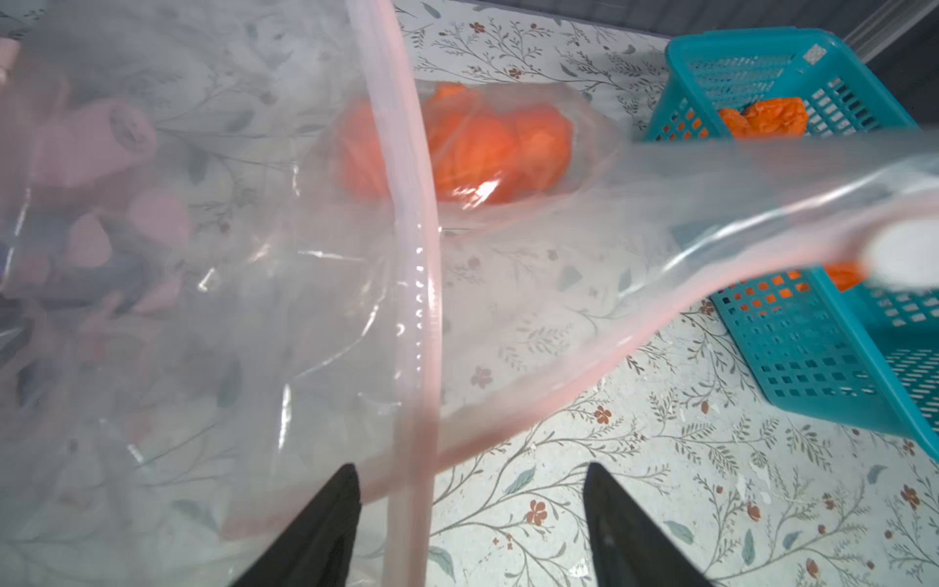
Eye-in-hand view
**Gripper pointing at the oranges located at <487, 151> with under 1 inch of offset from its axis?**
no

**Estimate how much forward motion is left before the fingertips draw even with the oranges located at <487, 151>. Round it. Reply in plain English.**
5 inches in the pointing direction.

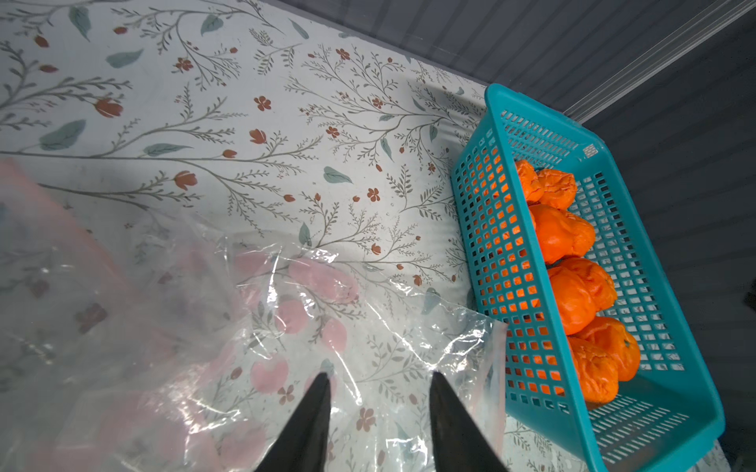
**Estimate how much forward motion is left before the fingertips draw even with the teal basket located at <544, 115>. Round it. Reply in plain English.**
12 inches in the pointing direction.

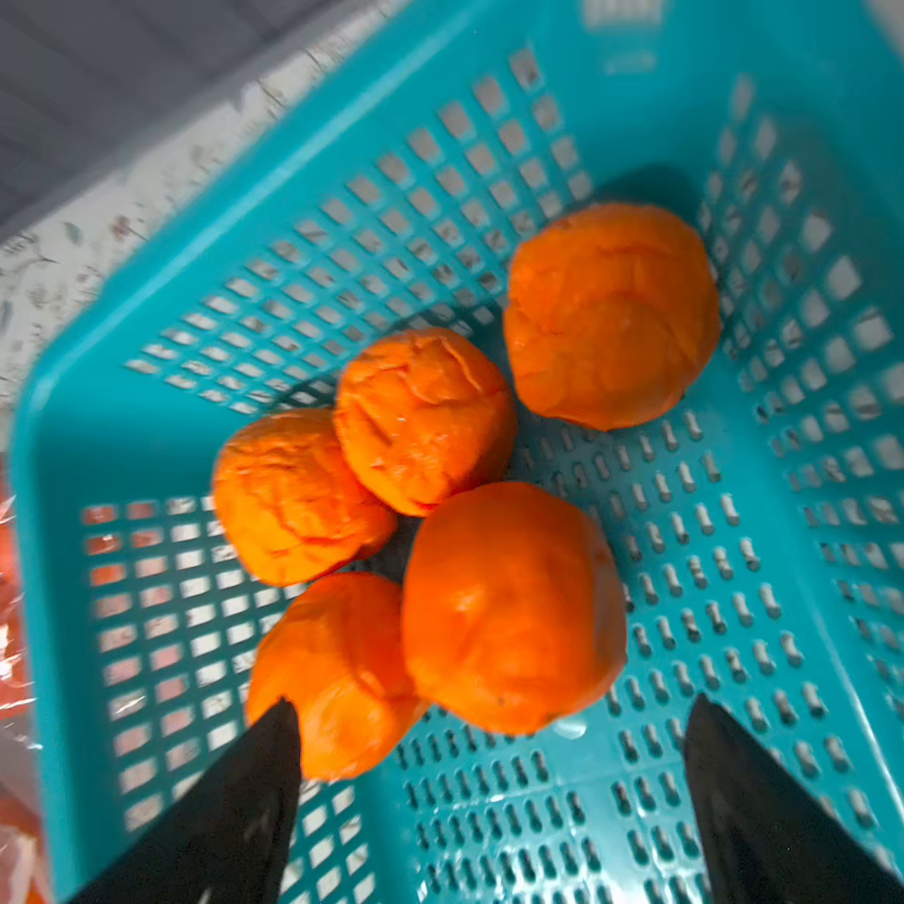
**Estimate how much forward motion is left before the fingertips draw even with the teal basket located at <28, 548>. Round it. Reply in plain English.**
3 inches in the pointing direction.

